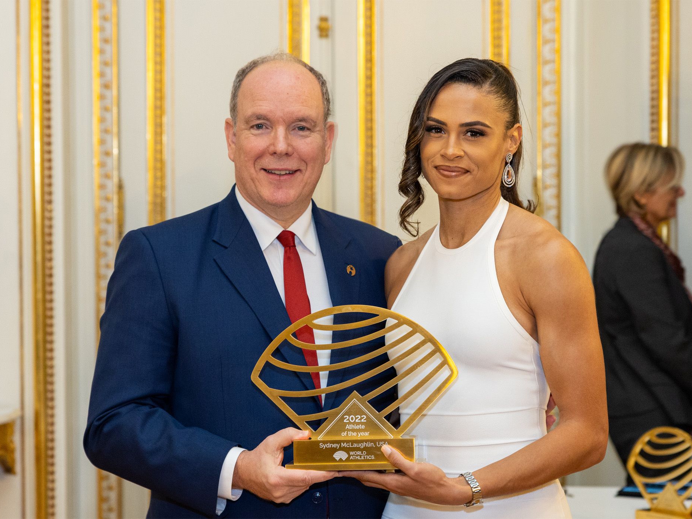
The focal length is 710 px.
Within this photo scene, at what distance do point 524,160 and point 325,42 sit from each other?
1024 mm

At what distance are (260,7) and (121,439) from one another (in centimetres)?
205

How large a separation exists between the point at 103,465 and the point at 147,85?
1.79 metres

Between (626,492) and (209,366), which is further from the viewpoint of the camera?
(626,492)

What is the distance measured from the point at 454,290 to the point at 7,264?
6.24ft

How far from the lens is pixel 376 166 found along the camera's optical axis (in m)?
3.18

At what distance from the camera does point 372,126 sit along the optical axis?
3.18 metres

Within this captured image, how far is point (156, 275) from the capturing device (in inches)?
70.1

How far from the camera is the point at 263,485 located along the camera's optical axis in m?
1.54

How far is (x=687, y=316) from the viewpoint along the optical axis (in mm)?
3193

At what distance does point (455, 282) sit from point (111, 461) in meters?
0.94

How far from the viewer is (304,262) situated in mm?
1941

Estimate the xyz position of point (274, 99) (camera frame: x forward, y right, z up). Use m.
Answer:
(1.89, -0.19, 0.42)

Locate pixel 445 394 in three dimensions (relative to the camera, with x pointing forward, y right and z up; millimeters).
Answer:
(1690, 236, -320)

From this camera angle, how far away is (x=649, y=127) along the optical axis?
3.58 m

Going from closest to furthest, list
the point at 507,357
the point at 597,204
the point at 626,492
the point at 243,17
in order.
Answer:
1. the point at 507,357
2. the point at 626,492
3. the point at 243,17
4. the point at 597,204

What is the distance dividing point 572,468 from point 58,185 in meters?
2.20

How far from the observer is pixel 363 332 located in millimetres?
1804

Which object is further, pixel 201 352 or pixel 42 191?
pixel 42 191

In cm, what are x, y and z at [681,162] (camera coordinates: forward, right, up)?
(335, 158, 46)

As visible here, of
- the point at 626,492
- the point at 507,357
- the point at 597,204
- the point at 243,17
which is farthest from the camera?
the point at 597,204

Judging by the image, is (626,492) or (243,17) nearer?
(626,492)

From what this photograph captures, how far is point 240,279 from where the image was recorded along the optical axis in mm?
1799
